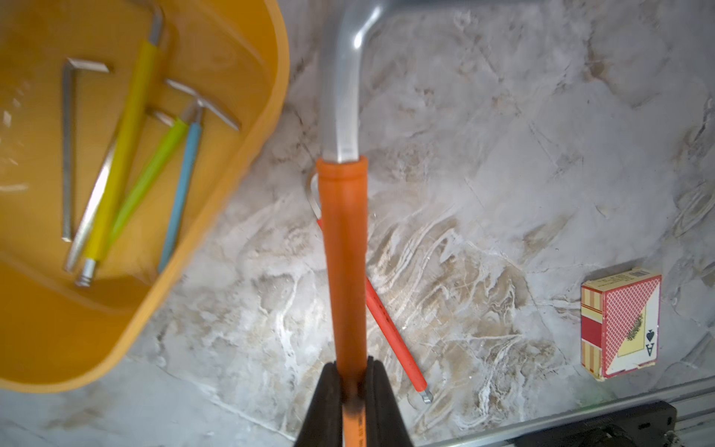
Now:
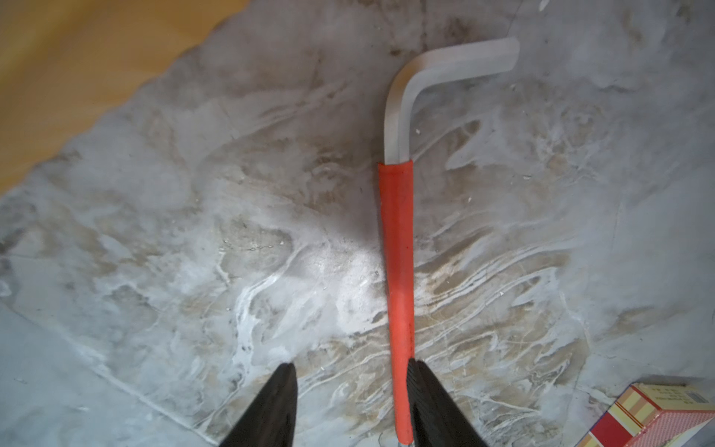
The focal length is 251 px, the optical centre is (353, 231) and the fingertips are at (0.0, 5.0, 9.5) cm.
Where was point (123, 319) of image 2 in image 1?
[220, 359]
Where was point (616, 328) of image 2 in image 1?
[529, 249]
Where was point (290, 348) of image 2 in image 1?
[316, 344]
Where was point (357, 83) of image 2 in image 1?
[293, 190]
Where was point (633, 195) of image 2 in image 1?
[469, 170]
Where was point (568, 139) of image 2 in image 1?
[409, 164]
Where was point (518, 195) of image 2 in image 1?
[400, 201]
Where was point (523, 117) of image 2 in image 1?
[378, 166]
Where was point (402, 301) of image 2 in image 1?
[367, 288]
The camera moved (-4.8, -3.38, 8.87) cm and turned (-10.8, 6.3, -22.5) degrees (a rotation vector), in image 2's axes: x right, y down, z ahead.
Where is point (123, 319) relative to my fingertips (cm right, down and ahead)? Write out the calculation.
Match in image 1: (220, 359)
Lens distortion: small, but non-square pixels can throw off triangulation
Estimated depth ≈ 12.3 cm
Right of the camera ≈ -11.3 cm
Down from the camera ≈ 4.1 cm
Offset = (right, down, depth) - fingertips = (-11.3, 4.1, 12.3) - (0.0, 5.0, 9.5) = (-11.3, -0.9, 2.8) cm
Would closing now pinch that exact spot? no
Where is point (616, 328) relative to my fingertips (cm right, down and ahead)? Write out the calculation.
Match in image 1: (529, 249)
Lens distortion: small
Without the rotation = (529, 249) rotated by (10.8, -6.3, 22.5) degrees = (479, 259)
Shift in x = 479 - 616 = -137 px
Pixels from centre = 479 - 353 = 126 px
Depth = (focal length * move right - pixels from centre * move ahead) / shift = (251 * (-4.8) - 126 * 8.87) / (-137) = (-1204.8 - 1117.62) / (-137) = -2322.42 / (-137) = 17.0 cm
Right of the camera ≈ 17.9 cm
Down from the camera ≈ 6.1 cm
Offset = (right, down, depth) - fingertips = (17.9, 6.1, 17.0) - (0.0, 5.0, 9.5) = (17.9, 1.1, 7.5) cm
Would closing now pinch that exact spot? no
